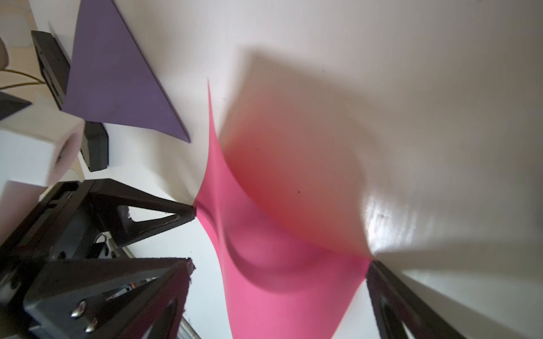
- pixel column 340, row 169 distance from viewpoint: 0.09m
- viewer distance to pixel column 211, row 180: 0.15m
- sensor-to-pixel column 302, row 29 distance: 0.08m
- 3D distance between pixel column 302, row 29 and pixel column 340, row 169: 0.06m
- viewer distance to pixel column 144, row 150: 0.21m
- pixel column 162, row 63 distance from lens: 0.14m
- lens-to-pixel column 226, row 130 distance: 0.12m
- real distance pixel column 144, row 150 to pixel column 217, row 283: 0.15m
